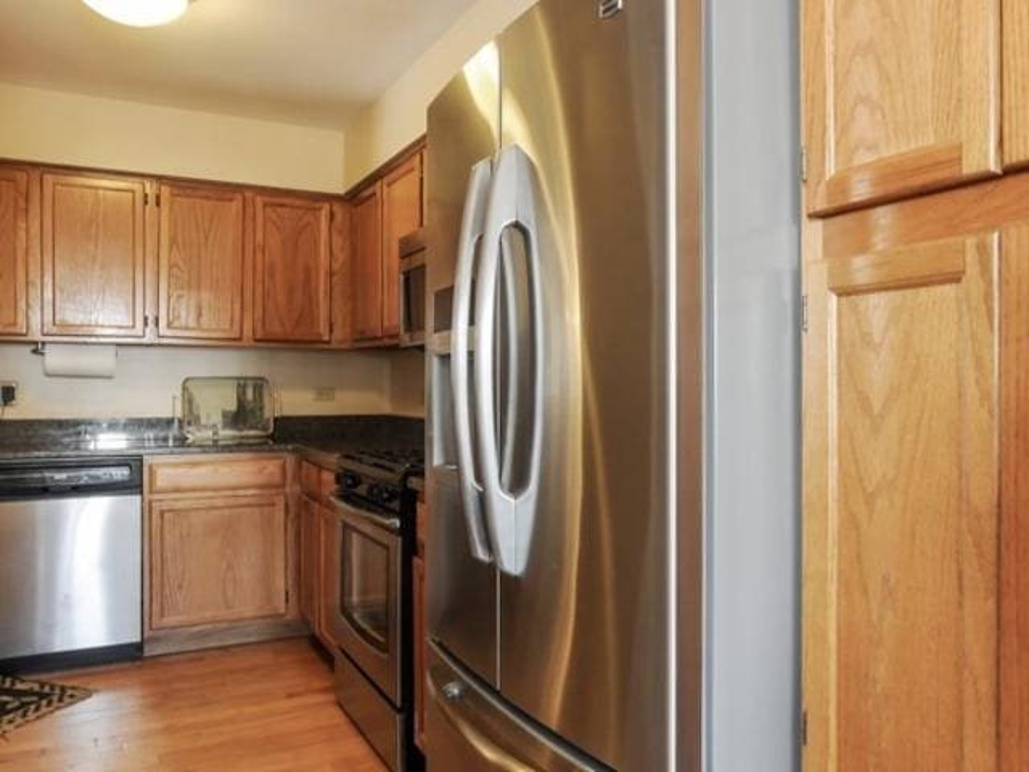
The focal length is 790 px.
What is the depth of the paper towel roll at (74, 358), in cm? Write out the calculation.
Opposite edges: (42, 360), (116, 362)
Real size ≈ 35.7 cm
Size in the image = √((116 − 42)² + (362 − 360)²) = 74 px
Depth = focal length × real size ÷ size in the image = 790 × 35.7 ÷ 74 = 381.1 cm
